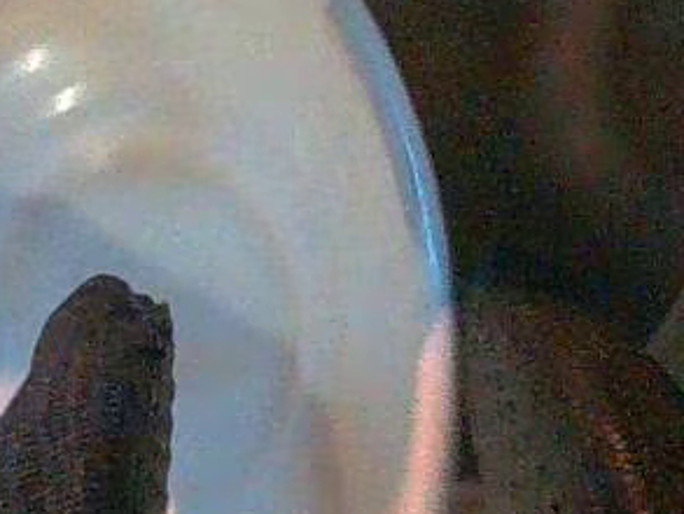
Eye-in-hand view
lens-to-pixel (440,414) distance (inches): 4
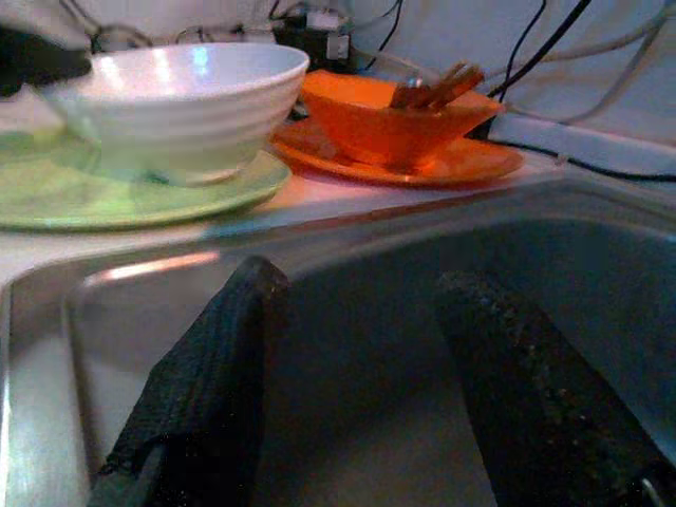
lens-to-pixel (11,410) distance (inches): 5
